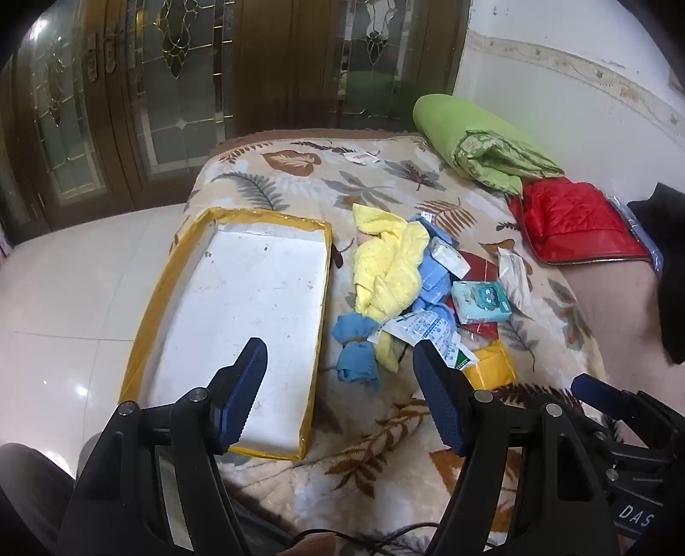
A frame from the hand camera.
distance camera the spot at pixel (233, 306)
12 inches from the camera.

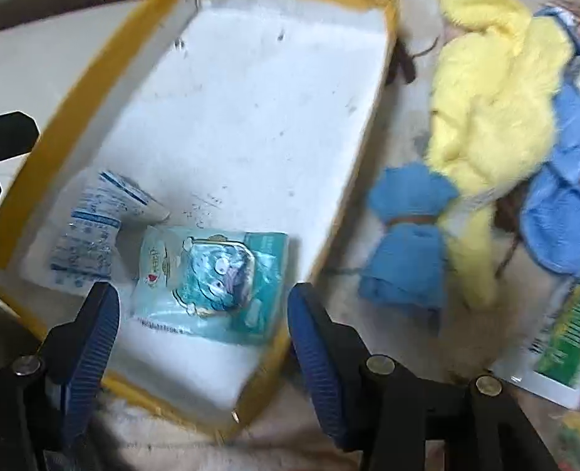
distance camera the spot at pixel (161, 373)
7 inches from the camera.

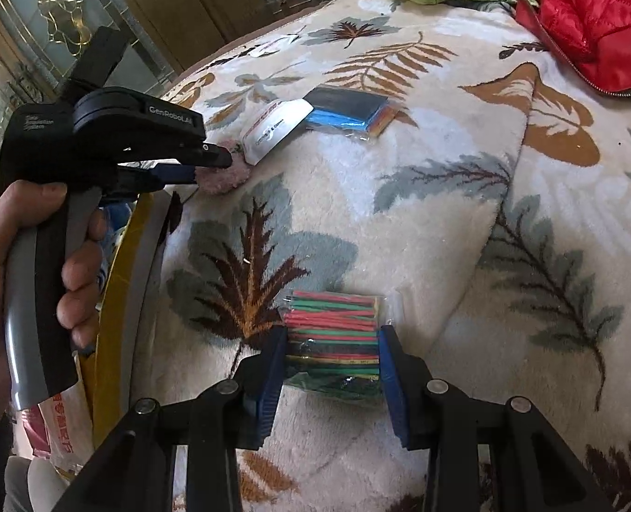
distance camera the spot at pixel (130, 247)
8 inches from the camera.

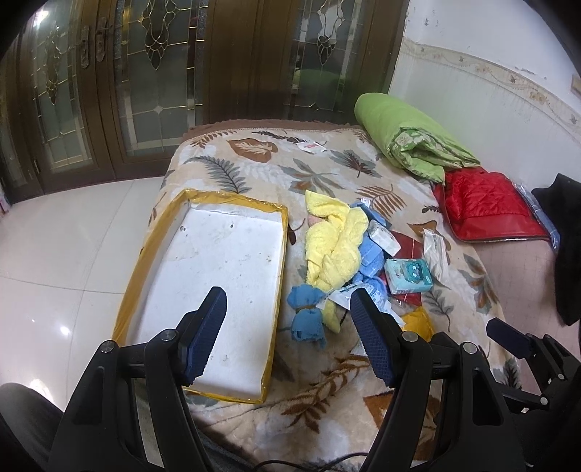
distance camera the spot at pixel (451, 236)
18 inches from the camera.

